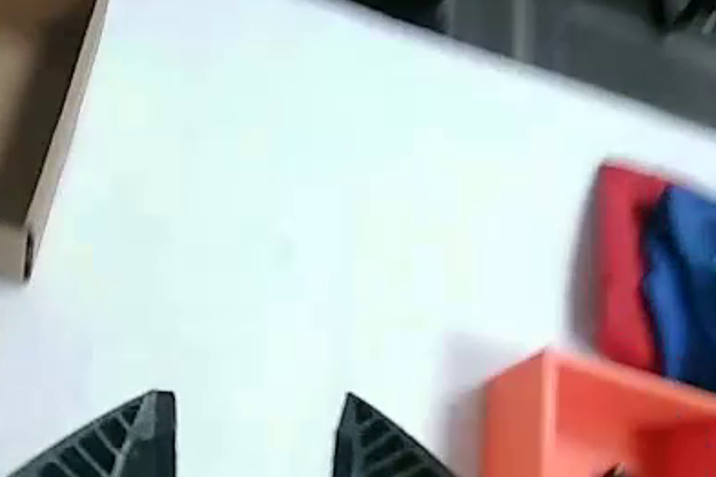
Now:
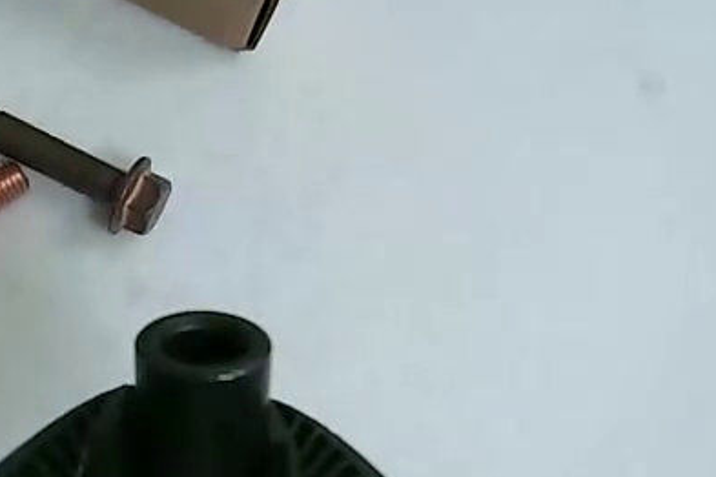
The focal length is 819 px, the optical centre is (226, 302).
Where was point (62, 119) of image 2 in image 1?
out of view
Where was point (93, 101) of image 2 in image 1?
out of view
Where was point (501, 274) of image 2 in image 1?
[200, 385]
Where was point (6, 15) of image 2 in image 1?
out of view
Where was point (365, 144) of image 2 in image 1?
[107, 322]
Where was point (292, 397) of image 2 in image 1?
out of view
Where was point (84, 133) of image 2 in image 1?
out of view
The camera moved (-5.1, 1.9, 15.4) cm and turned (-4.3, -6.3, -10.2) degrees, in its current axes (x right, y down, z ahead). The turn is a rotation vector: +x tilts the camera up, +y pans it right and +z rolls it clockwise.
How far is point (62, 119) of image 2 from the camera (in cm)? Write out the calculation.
In image 1: out of view, so can't triangulate
Estimated depth ≈ 21.4 cm
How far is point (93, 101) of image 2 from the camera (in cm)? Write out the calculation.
In image 1: out of view, so can't triangulate
Estimated depth ≈ 21.7 cm
